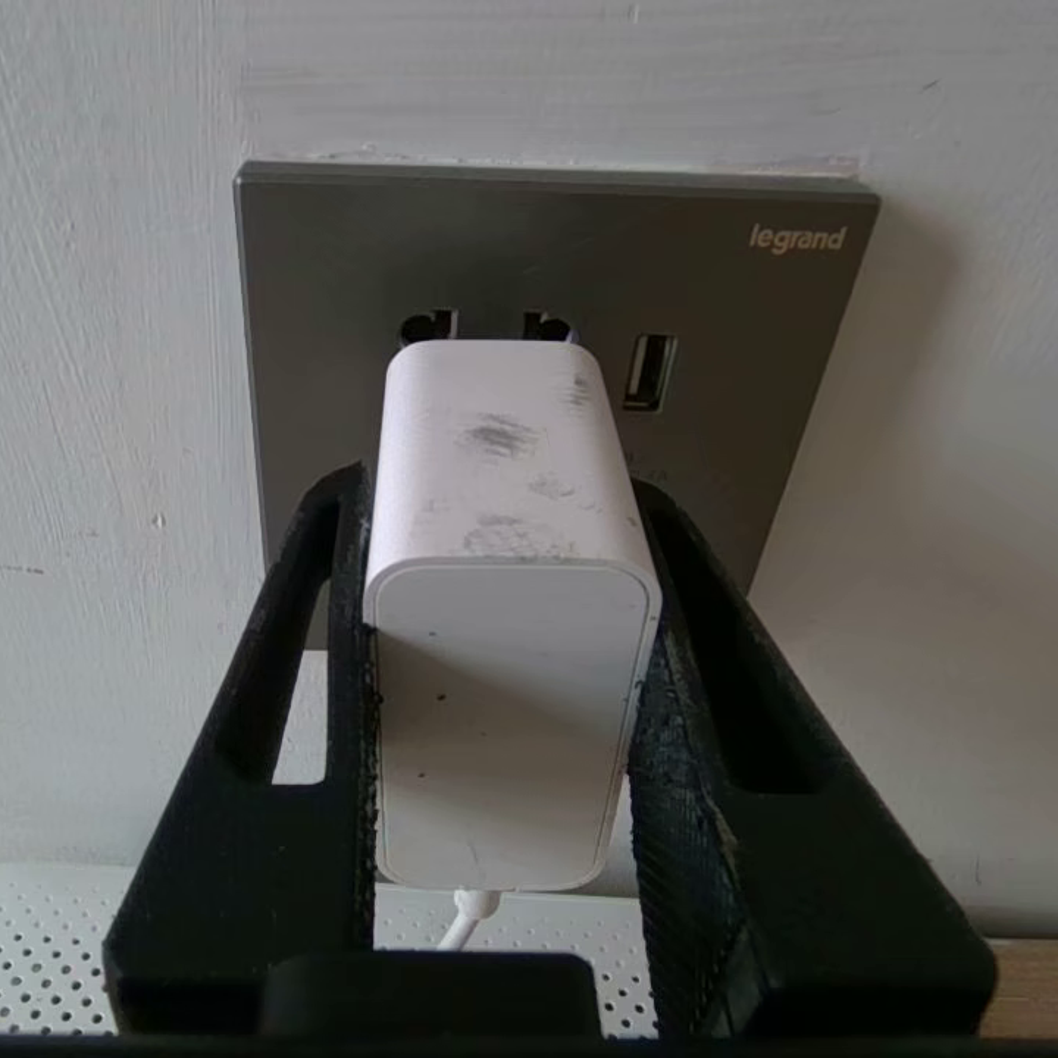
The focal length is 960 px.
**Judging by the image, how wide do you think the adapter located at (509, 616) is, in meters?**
Maybe 0.029 m.

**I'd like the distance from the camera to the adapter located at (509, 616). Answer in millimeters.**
Around 100 mm.

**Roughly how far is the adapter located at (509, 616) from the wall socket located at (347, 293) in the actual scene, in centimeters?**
They're about 5.7 cm apart.

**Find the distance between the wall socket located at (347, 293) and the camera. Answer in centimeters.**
Around 13.3 cm.

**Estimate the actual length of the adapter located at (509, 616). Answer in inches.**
Somewhere around 2.8 in.

